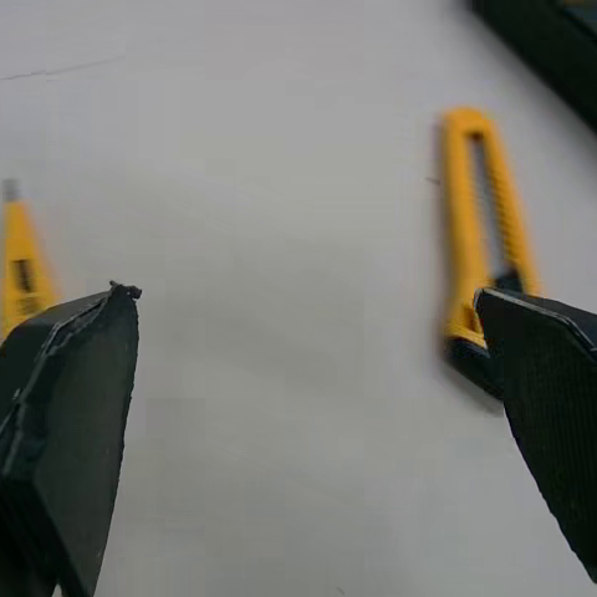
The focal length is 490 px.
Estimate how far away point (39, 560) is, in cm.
6.0
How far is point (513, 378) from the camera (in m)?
0.086
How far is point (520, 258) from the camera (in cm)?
18.2
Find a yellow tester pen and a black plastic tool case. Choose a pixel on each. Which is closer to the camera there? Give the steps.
Yellow tester pen: pixel (488, 235), depth: about 19.3 cm
Black plastic tool case: pixel (585, 46), depth: about 24.8 cm
Comparison: 19.3 < 24.8
Answer: yellow tester pen
